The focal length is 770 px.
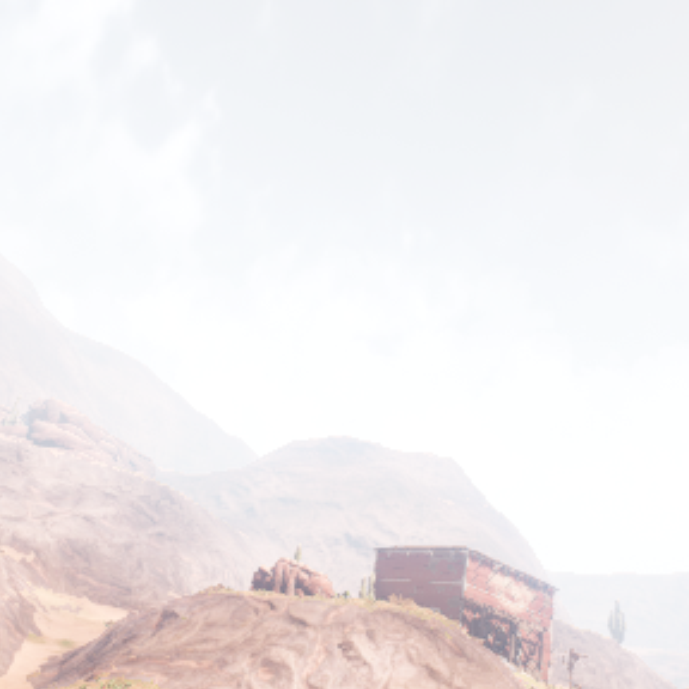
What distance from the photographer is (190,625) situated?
3586cm

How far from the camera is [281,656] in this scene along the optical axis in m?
32.2

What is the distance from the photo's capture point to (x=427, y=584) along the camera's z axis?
52103mm

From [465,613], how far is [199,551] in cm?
2973

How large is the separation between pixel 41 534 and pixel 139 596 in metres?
9.91

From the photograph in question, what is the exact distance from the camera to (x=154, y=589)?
204 feet

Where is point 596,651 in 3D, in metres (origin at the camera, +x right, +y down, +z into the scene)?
(22.09, 27.39, 71.10)

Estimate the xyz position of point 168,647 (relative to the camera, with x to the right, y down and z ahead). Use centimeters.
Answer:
(-799, 1352, 3400)

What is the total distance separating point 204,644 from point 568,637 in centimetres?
4796

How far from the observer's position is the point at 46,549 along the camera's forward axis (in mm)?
60870

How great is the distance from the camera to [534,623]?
50.7 m

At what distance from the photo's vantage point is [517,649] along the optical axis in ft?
173

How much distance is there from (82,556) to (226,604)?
2930 centimetres

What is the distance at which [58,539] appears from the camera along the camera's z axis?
205 feet

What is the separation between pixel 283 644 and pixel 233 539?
4643cm

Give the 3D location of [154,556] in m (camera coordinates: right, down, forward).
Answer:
(-16.94, 18.60, 66.50)

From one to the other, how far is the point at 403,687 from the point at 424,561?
21.9 metres

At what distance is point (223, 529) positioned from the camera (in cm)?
7753
